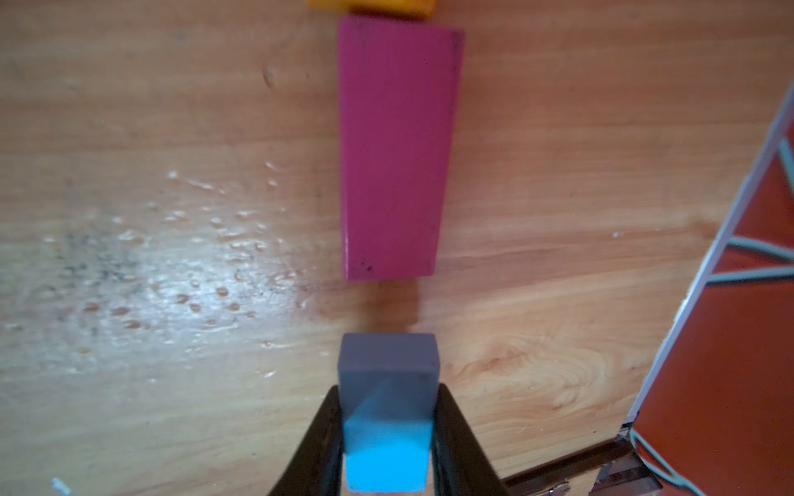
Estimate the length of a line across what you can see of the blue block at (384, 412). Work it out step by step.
Actual size ≈ 2.7 cm
Edge pixels: (341, 412), (433, 412)
Apparent size = 433 - 341 = 92 px
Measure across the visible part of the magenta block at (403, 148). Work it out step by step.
Actual size ≈ 2.9 cm
Edge pixels: (340, 148), (450, 148)
Apparent size = 450 - 340 = 110 px
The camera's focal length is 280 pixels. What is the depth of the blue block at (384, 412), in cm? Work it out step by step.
Depth = focal length · actual size / apparent size = 280 · 2.7 / 92 = 8.2 cm
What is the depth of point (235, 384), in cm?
11.1
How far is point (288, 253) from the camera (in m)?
0.094
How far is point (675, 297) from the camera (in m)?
0.144
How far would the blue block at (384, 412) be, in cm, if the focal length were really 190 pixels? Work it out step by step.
Depth = focal length · actual size / apparent size = 190 · 2.7 / 92 = 5.6 cm
